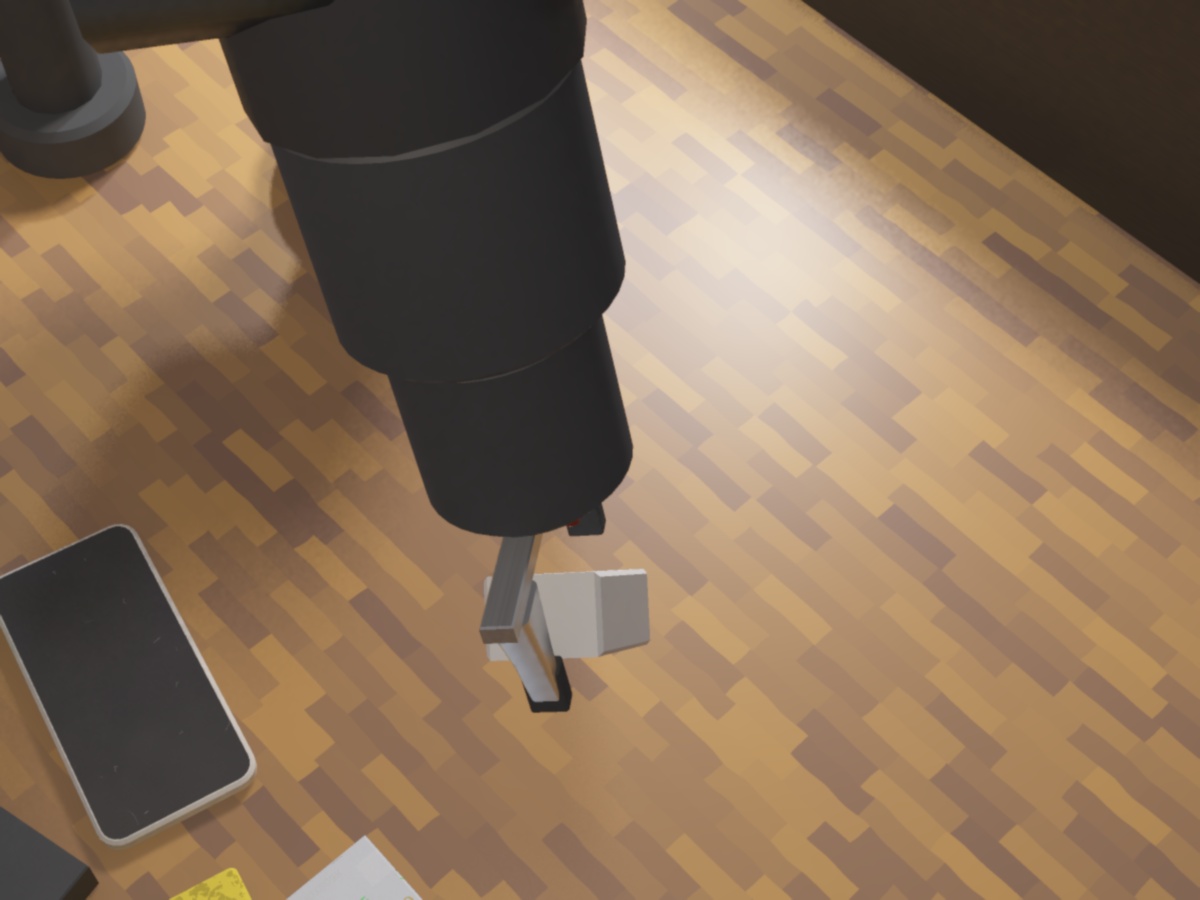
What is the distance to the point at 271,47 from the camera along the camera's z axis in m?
0.376

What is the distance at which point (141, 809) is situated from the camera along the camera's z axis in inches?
30.35

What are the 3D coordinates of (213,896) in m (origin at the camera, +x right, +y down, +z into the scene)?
(-0.154, 0.178, 0.732)

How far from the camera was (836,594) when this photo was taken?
33.11 inches

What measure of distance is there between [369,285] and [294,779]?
0.422m

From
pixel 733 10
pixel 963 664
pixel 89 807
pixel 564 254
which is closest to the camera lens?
pixel 564 254

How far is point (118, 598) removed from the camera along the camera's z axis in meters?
0.826

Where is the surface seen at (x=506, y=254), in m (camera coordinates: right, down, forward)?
(-0.021, -0.043, 0.408)

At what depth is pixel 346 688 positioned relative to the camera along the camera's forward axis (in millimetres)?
812

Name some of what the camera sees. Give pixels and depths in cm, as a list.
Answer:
- block (590, 612): 49.0 cm

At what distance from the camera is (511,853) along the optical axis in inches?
30.36

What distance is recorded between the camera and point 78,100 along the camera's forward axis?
0.950 meters

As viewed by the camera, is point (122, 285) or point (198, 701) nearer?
point (198, 701)

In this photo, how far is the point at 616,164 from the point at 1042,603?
32.8cm

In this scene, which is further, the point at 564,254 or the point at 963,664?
the point at 963,664

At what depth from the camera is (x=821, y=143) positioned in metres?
0.993

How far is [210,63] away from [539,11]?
67.9 centimetres

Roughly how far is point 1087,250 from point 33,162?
0.551m
